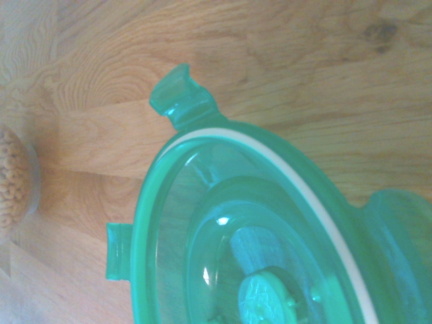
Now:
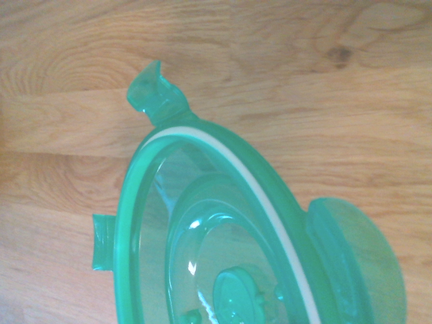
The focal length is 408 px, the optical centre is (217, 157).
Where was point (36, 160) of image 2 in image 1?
[78, 178]
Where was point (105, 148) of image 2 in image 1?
[130, 167]
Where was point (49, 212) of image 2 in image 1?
[84, 235]
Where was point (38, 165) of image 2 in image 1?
[79, 184]
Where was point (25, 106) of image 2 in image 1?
[74, 123]
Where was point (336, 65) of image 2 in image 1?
[376, 49]
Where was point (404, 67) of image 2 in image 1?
out of view
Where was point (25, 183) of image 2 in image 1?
[69, 202]
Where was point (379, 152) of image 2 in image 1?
out of view
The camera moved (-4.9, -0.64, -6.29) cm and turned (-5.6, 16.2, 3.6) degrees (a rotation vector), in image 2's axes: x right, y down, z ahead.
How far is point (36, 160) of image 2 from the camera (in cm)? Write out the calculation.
In image 1: (78, 178)
Lens distortion: small
Corrected for the turn = (78, 178) rotated by (5.6, -16.2, -3.6) degrees = (-68, 152)
Disparity in x = -68 - 36 = -104 px
Pixels from centre = -68 - 217 = -285 px
Depth = (focal length · move right - pixels from centre · move ahead) / disparity = (408 · (-4.9) - (-285) · (-6.29)) / (-104) = (-1999.2 - 1792.65) / (-104) = -3791.85 / (-104) = 36.5 cm
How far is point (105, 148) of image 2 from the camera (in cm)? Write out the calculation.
In image 1: (130, 167)
Lens distortion: small
Corrected for the turn = (130, 167) rotated by (5.6, -16.2, -3.6) degrees = (-3, 136)
Disparity in x = -3 - 105 = -108 px
Pixels from centre = -3 - 217 = -220 px
Depth = (focal length · move right - pixels from centre · move ahead) / disparity = (408 · (-4.9) - (-220) · (-6.29)) / (-108) = (-1999.2 - 1383.8) / (-108) = -3383 / (-108) = 31.3 cm
